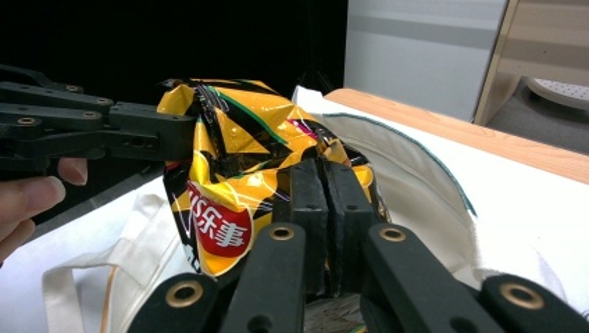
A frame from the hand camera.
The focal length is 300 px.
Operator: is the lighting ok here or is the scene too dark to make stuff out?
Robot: fine, bright enough
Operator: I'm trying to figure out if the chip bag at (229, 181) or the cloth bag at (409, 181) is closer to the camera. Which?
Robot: chip bag
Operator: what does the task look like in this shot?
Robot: Looks like a crumpled snack wrapper is being handled with grippers over an open white cloth bag.
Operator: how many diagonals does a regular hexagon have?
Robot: A hexagon has 9 diagonals.
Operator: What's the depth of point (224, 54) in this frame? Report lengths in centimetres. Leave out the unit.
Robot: 129.9
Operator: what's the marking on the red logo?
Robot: white Chinese characters
